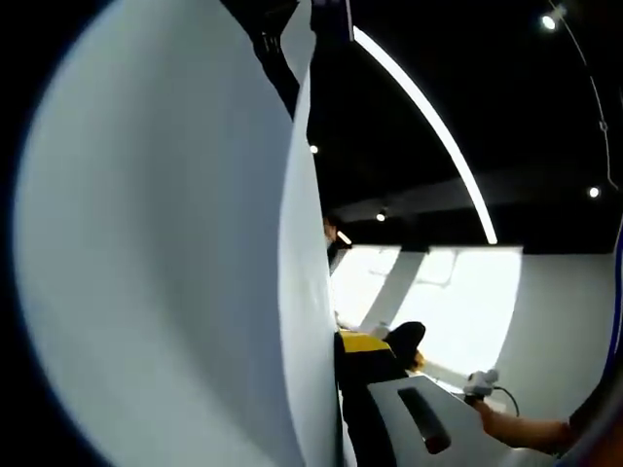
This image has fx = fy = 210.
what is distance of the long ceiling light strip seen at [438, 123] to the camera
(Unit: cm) The long ceiling light strip seen at [438, 123] sits about 138.8cm away.
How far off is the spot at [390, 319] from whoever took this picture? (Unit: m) The camera is 2.906m from the spot at [390, 319].
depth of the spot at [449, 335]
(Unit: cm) 204.4cm, roughly.
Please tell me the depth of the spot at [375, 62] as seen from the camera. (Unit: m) Estimated at 1.500m.
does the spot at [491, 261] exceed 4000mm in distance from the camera no
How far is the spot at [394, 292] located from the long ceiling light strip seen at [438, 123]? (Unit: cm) Best guess: 268.1cm.
